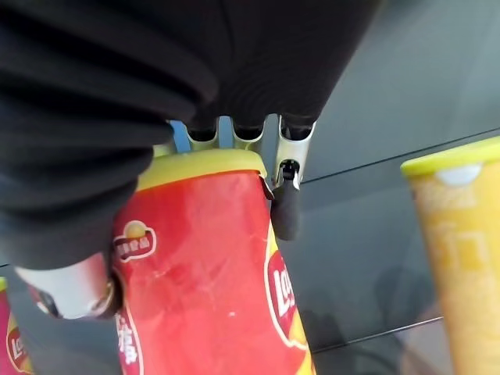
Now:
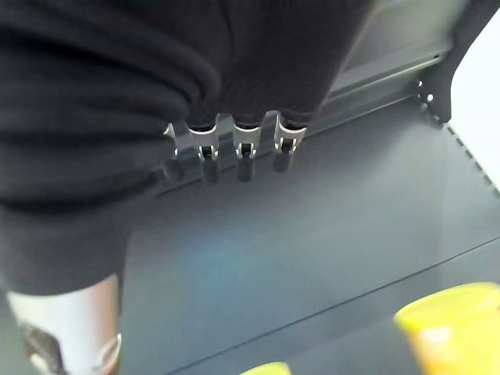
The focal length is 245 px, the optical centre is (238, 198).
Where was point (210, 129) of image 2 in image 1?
on the gripper
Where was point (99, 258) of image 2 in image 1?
on the gripper
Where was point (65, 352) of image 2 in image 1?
on the gripper
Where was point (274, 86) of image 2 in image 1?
on the gripper
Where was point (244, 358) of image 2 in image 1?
hidden
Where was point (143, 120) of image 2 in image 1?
on the gripper
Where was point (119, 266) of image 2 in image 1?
on the gripper
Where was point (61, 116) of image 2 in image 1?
on the gripper
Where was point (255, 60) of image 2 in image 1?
on the gripper
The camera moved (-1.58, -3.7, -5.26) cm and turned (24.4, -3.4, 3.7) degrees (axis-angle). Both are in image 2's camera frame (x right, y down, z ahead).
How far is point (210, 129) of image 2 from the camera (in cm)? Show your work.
Match in image 1: it moves with the camera, so can't triangulate
Depth by eye ≈ 11.4 cm
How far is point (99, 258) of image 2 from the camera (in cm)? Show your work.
Match in image 1: it moves with the camera, so can't triangulate
Depth by eye ≈ 6.6 cm
